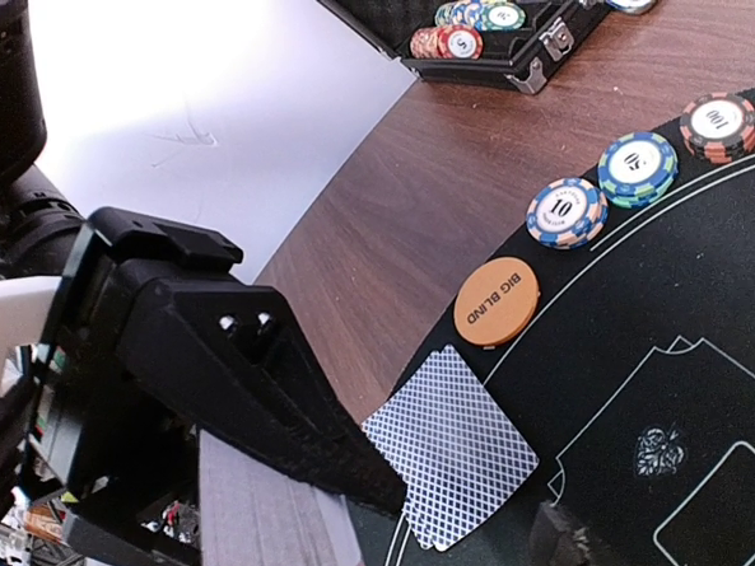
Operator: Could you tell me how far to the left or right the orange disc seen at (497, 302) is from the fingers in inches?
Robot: 1.8 inches right
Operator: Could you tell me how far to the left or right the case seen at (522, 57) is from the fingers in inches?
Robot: 3.2 inches right
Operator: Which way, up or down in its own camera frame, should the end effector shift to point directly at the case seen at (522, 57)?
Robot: up
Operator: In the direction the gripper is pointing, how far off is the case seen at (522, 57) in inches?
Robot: about 9.5 inches
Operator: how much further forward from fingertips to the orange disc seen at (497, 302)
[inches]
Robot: about 5.1 inches
